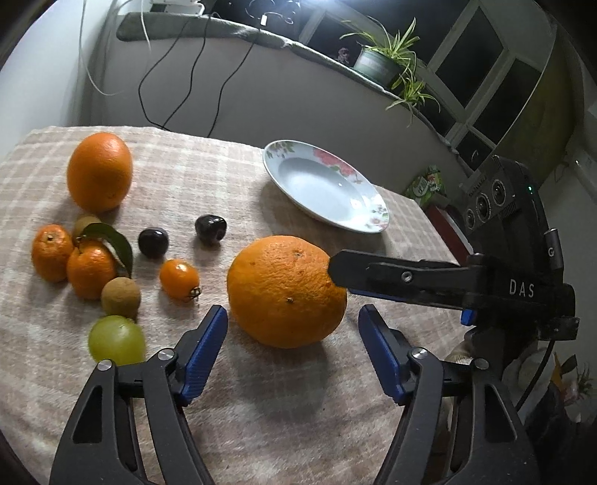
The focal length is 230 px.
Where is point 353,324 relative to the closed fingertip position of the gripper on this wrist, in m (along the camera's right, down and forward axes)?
(0.051, 0.031, 0.055)

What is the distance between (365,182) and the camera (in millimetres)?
328

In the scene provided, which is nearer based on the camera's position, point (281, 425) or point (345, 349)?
point (281, 425)

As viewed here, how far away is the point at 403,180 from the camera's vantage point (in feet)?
2.834

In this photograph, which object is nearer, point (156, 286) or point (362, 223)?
point (156, 286)

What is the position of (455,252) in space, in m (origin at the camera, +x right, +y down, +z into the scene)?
(0.643, 0.019, 0.753)

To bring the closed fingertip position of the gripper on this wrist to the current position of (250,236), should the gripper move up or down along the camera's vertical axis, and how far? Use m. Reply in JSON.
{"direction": "up", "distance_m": 0.045}

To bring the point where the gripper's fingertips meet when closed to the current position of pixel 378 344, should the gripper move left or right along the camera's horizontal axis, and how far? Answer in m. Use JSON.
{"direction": "right", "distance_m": 0.034}

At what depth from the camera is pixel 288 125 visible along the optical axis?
57.6 cm

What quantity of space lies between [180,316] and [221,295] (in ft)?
0.113

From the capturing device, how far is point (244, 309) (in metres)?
0.116

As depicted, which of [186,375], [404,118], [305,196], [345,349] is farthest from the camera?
[404,118]

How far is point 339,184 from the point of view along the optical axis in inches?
12.80

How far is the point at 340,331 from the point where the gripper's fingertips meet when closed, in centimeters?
6.7

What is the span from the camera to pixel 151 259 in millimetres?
145

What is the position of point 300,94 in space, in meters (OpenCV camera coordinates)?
(0.018, -0.405, 0.507)

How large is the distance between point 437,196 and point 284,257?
3.107ft

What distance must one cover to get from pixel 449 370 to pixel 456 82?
217.4cm

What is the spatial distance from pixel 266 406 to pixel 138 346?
81mm

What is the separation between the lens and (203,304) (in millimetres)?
143

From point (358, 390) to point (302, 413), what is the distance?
50 millimetres

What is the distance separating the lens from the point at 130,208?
16.2 centimetres

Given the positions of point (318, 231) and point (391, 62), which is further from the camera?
point (391, 62)

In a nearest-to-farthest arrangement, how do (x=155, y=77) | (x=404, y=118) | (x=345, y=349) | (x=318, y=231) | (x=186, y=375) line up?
(x=186, y=375)
(x=345, y=349)
(x=318, y=231)
(x=155, y=77)
(x=404, y=118)

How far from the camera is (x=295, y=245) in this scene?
0.441 ft

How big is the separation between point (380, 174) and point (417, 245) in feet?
1.811

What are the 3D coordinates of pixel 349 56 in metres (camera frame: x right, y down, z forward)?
(0.310, -1.073, 0.925)
